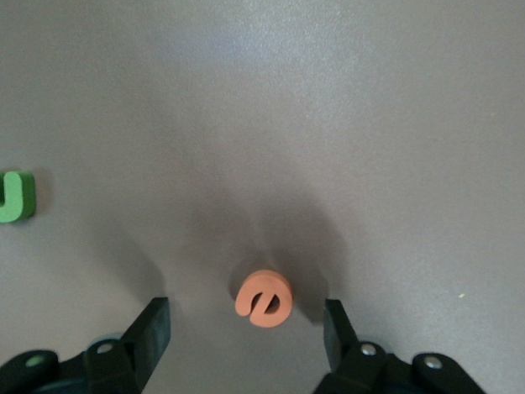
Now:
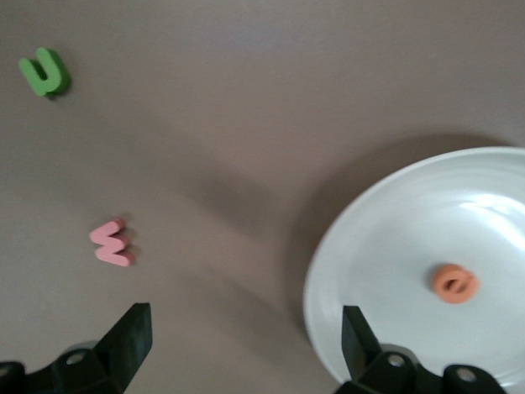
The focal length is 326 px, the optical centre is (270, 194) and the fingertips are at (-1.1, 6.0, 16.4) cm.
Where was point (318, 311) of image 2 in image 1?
out of view
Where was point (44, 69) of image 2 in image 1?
[8, 192]
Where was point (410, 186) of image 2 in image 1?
out of view
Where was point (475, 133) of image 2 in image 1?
out of view
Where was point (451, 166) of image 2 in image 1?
out of view
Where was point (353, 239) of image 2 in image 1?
out of view
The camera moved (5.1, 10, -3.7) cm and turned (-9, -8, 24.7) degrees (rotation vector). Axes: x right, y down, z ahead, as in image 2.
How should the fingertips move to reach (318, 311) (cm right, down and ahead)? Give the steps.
Match in image 1: out of view, so can't triangulate
Depth ≈ 22.4 cm
Right of the camera = (x − centre x) × depth ÷ focal length = (318 − 270) × 22.4 ÷ 326 = 3.3 cm
Down from the camera = (y − centre y) × depth ÷ focal length = (311 − 194) × 22.4 ÷ 326 = 8.0 cm
From the fingertips = (right, down, depth) − fingertips = (3.3, 8.0, 22.4) − (-1.1, 6.0, 16.4) = (4.4, 2.0, 6.0) cm
Would the fingertips close on that exact spot? no
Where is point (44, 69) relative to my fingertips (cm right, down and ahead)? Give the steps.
Match in image 1: (8, 192)
Lens distortion: small
Without the rotation = (8, 192) rotated by (9, 8, -24.7) degrees = (87, 235)
Disparity in y = 235 − 69 = 166 px
Pixels from centre = 235 − 194 = 41 px
Depth = (focal length × move down − pixels from centre × move ahead) ÷ disparity = (326 × 10 − 41 × (-3.7)) ÷ 166 = (3260 − (-151.7)) ÷ 166 = 3411.7 ÷ 166 = 20.6 cm
Right of the camera ≈ -14.5 cm
Down from the camera ≈ -8.0 cm
From the fingertips = (right, down, depth) − fingertips = (-14.5, -8.0, 20.6) − (-1.1, 6.0, 16.4) = (-13.4, -14.0, 4.2) cm
Would the fingertips close on that exact spot? no
